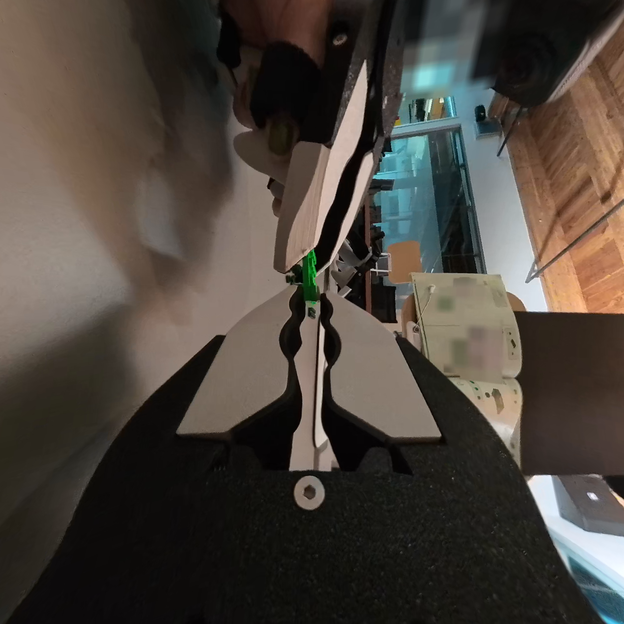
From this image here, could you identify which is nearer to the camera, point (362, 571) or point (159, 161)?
point (362, 571)

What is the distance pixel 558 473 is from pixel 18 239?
2.305ft

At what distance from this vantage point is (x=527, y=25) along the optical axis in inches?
4.36

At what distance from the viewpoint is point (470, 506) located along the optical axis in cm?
5.1

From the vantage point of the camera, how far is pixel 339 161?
11.8 cm

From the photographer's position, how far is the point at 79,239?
0.088 m

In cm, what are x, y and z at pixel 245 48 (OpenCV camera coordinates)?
(-3.8, -15.1, 15.0)

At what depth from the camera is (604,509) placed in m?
2.555

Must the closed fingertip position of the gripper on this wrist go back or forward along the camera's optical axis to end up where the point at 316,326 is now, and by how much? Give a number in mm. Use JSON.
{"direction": "forward", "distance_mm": 303}

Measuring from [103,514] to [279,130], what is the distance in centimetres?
13.9

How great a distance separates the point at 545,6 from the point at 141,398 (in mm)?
227

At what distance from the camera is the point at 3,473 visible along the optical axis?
69mm

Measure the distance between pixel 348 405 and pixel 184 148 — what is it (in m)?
0.151

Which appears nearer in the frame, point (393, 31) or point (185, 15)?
point (393, 31)

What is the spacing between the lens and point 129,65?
0.351 ft

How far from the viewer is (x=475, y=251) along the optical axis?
4185 millimetres

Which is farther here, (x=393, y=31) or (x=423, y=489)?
(x=393, y=31)

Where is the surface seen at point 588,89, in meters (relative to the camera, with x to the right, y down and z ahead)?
(3.197, -2.566, 3.024)

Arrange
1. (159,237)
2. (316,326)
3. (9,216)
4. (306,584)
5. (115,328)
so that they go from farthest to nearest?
(316,326)
(159,237)
(115,328)
(9,216)
(306,584)

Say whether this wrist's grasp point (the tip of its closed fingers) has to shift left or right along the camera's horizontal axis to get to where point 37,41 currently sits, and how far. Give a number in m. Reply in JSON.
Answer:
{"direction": "left", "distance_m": 0.081}

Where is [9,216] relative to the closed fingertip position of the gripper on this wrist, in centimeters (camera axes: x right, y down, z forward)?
(-8.2, -1.6, -7.3)

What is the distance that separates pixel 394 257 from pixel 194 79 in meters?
2.013

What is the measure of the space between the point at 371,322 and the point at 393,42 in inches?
5.07

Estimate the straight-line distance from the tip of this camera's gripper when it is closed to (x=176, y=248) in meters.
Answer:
0.073

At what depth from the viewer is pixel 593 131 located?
9.345ft

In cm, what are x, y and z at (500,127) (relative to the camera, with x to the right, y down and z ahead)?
(331.0, -323.5, 460.0)

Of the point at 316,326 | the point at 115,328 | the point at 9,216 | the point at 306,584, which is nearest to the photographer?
the point at 306,584
